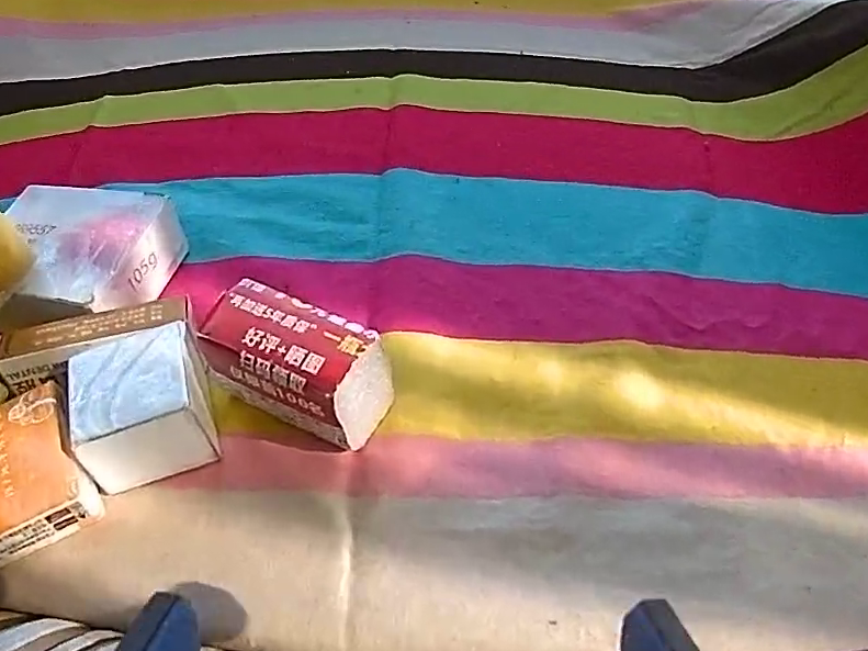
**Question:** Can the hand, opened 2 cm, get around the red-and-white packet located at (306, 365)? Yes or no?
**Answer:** no

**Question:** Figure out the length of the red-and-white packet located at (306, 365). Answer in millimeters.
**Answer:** approximately 66 mm

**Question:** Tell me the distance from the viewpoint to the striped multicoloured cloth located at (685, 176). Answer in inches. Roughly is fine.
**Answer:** approximately 12 in

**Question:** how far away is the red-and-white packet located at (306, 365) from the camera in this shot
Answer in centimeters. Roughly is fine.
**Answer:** approximately 20 cm

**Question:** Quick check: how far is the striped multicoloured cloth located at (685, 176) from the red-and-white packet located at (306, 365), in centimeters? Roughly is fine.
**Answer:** approximately 24 cm

